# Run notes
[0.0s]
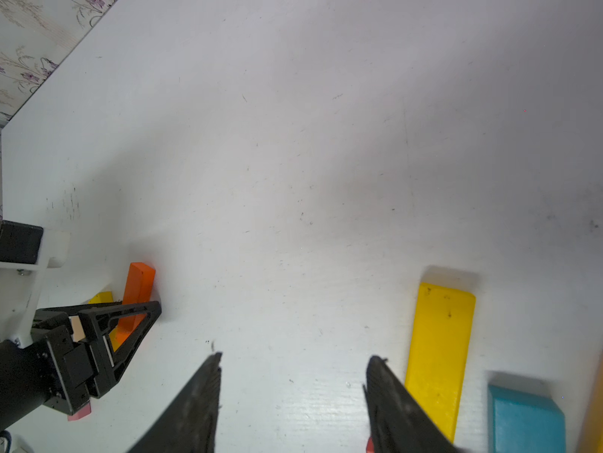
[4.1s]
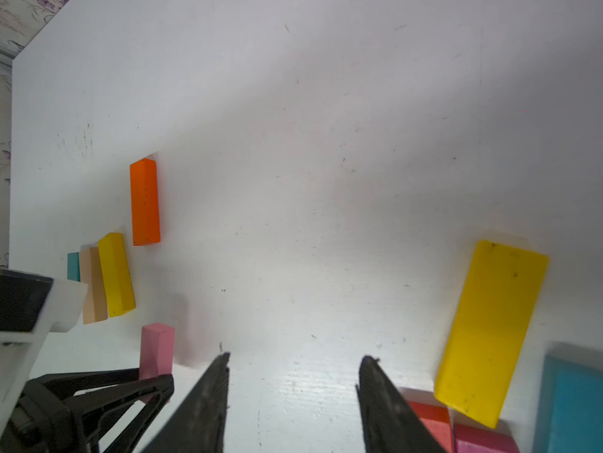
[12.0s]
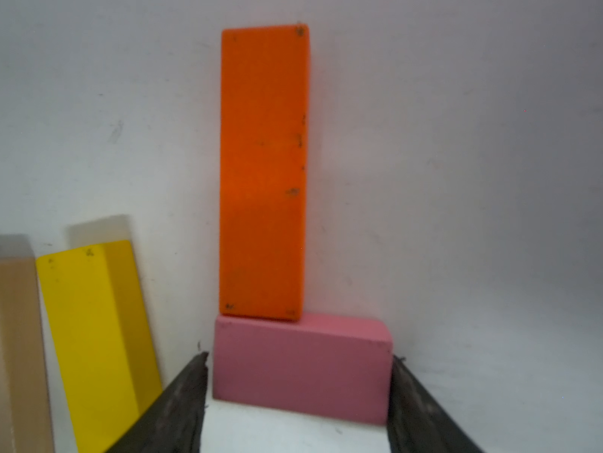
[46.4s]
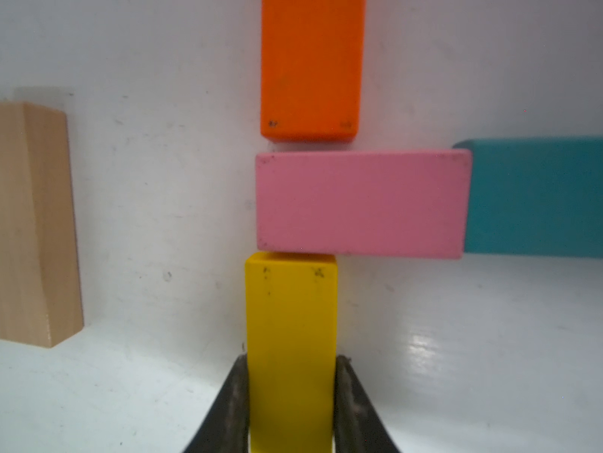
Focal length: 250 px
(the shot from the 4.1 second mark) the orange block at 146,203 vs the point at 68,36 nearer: The orange block at 146,203.
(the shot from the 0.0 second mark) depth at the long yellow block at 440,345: 15.9 centimeters.
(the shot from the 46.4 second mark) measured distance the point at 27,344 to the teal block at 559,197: 18.5 centimeters.
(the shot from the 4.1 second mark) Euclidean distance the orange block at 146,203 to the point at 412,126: 26.1 centimeters.
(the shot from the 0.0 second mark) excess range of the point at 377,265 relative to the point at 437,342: 2.7 centimeters.
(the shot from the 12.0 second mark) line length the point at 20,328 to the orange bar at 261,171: 11.1 centimeters.
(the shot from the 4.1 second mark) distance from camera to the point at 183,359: 24.4 centimeters.
